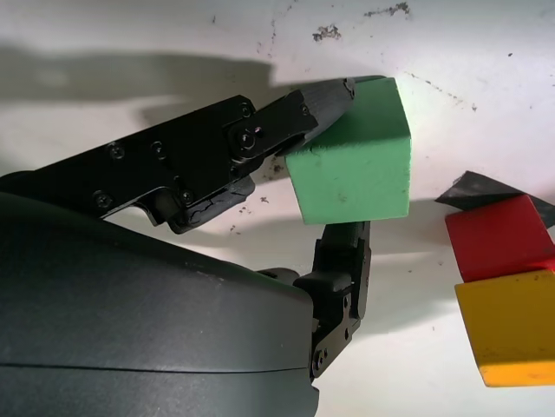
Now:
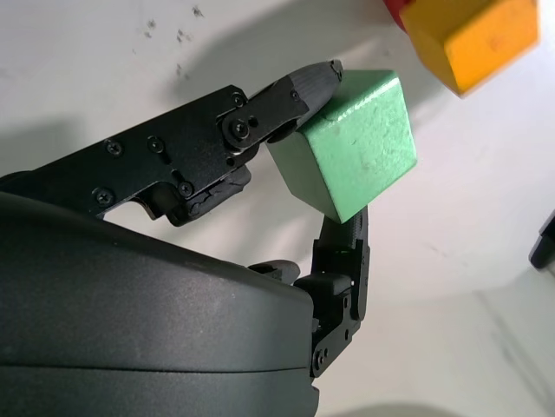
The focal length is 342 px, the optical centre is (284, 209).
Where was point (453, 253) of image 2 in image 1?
[458, 399]
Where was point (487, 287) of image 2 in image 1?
out of view
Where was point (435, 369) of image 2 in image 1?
out of view
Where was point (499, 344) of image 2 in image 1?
out of view
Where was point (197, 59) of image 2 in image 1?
[253, 229]
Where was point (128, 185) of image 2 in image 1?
on the gripper
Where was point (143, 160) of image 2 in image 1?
on the gripper
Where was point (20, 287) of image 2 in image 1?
on the gripper
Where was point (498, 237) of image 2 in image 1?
[511, 403]
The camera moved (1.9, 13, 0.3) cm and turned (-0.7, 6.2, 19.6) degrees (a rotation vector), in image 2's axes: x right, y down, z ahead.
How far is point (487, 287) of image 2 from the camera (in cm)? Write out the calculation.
Same point in image 1: out of view, so can't triangulate
Estimated depth: about 80.5 cm
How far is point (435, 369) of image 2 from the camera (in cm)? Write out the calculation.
Same point in image 1: out of view, so can't triangulate
Estimated depth: about 91.3 cm
